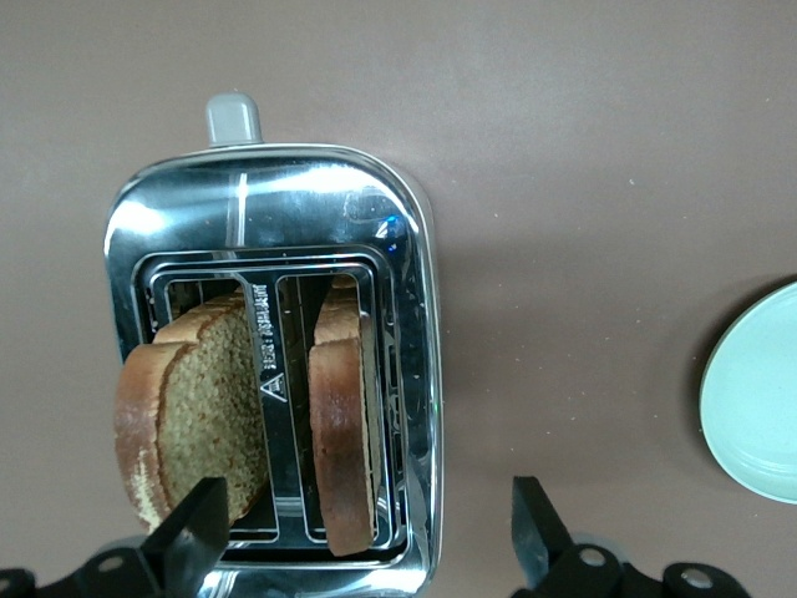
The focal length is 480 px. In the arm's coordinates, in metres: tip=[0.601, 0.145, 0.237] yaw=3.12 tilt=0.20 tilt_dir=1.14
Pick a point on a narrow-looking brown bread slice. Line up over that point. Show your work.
Narrow-looking brown bread slice: at (339, 424)
Spot straight below the gripper: (390, 402)
Error right in the image ≈ -0.015 m
Error up in the image ≈ 0.010 m (measured in the arm's xy plane; from this camera angle, the point appears below the landing spot)
Image right, in the arm's axes = (cos(yaw), sin(yaw)) = (cos(3.12), sin(3.12)) = (-1.000, 0.022)
Image up, in the arm's axes = (-sin(yaw), cos(yaw)) = (-0.022, -1.000)
Move = error right × image right + error up × image up = -0.015 × (-1.000, 0.022) + 0.010 × (-0.022, -1.000) = (0.015, -0.010) m
Target = tip + move = (0.601, 0.145) + (0.015, -0.010) = (0.616, 0.135) m
Distance to move = √(0.015² + (-0.010)²) = 0.018 m
Lined up already (within 0.02 m)? 0.018 < 0.02, so yes
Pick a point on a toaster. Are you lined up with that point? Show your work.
Toaster: at (262, 218)
Spot straight below the gripper: (390, 402)
Error right in the image ≈ -0.053 m
Error up in the image ≈ 0.085 m
Image right, in the arm's axes = (cos(yaw), sin(yaw)) = (cos(3.12), sin(3.12)) = (-1.000, 0.022)
Image up, in the arm's axes = (-sin(yaw), cos(yaw)) = (-0.022, -1.000)
Move = error right × image right + error up × image up = -0.053 × (-1.000, 0.022) + 0.085 × (-0.022, -1.000) = (0.051, -0.086) m
Target = tip + move = (0.601, 0.145) + (0.051, -0.086) = (0.652, 0.059) m
Distance to move = √(0.051² + (-0.086)²) = 0.100 m
Lined up (within 0.02 m)? 0.100 ≥ 0.02, so no
